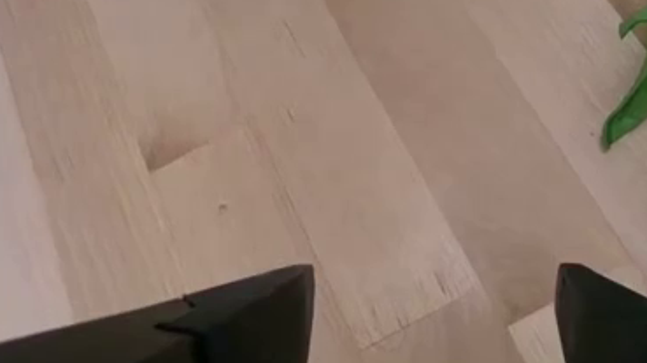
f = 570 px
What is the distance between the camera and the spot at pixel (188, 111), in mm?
~237 mm
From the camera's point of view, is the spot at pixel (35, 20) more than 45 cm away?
No
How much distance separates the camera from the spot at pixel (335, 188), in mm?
~211 mm
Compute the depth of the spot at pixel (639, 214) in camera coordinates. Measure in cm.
~18.0 cm
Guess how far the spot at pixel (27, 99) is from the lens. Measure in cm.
~26.0 cm
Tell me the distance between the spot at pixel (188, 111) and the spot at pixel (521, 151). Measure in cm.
~13.2 cm
